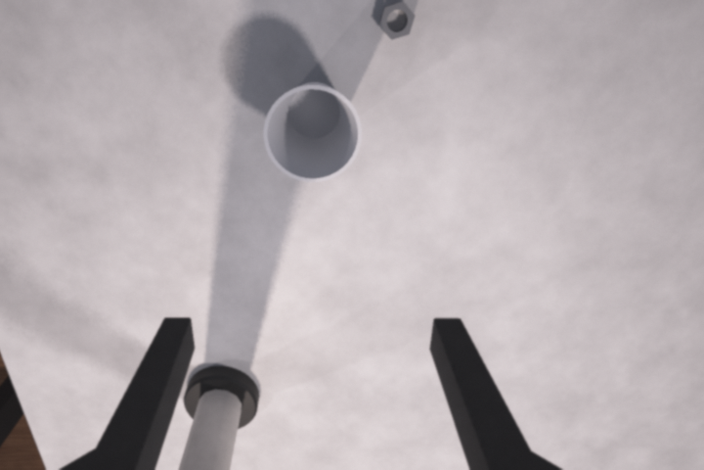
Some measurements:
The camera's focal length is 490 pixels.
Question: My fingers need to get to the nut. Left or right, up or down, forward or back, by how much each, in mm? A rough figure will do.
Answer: 77 to the right; 60 up; 330 forward

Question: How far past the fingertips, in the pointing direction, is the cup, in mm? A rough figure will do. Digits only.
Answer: 341

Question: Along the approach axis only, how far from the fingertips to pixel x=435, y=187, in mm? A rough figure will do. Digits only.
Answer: 343

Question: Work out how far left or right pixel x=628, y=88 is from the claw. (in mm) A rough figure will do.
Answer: 278 to the right

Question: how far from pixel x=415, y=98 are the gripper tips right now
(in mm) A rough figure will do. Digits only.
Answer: 355

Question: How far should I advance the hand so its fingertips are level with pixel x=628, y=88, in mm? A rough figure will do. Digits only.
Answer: 339

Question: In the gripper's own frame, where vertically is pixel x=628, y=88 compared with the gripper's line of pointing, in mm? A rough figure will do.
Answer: 9 up

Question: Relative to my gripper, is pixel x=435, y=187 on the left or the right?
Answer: right

